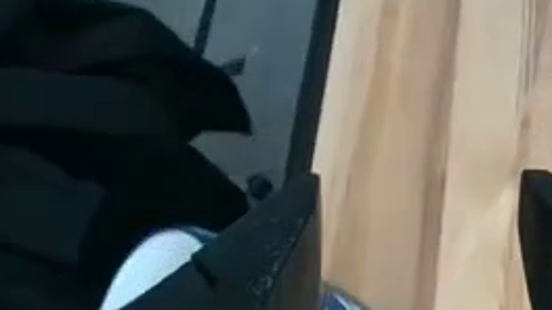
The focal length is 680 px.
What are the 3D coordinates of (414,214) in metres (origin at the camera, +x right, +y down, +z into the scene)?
(0.068, 0.029, 0.330)

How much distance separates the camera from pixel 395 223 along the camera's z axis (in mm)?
337

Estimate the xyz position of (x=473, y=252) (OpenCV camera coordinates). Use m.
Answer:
(0.088, 0.043, 0.298)

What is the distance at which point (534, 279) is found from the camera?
9.4 cm

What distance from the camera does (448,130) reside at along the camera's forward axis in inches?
13.01

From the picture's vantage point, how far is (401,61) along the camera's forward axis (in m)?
0.370

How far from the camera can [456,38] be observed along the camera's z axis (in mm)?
345

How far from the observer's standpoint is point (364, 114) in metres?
0.379

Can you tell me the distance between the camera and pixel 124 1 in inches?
119.56

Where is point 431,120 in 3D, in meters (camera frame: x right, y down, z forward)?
(0.080, -0.018, 0.341)

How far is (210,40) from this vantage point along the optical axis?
2.364m

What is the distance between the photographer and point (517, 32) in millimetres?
317
